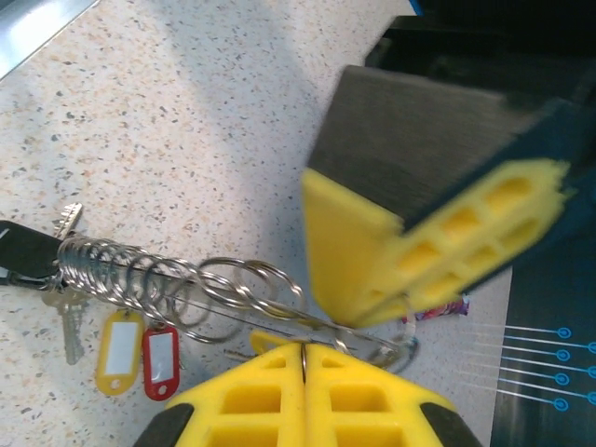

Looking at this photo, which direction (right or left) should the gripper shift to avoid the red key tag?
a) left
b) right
b)

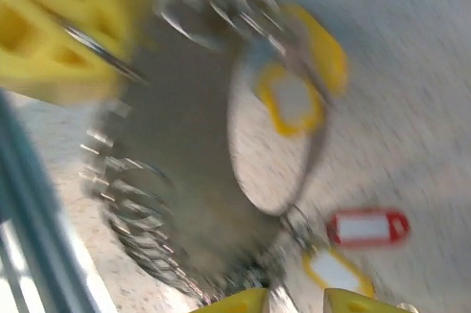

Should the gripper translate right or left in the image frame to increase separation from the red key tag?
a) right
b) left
b)

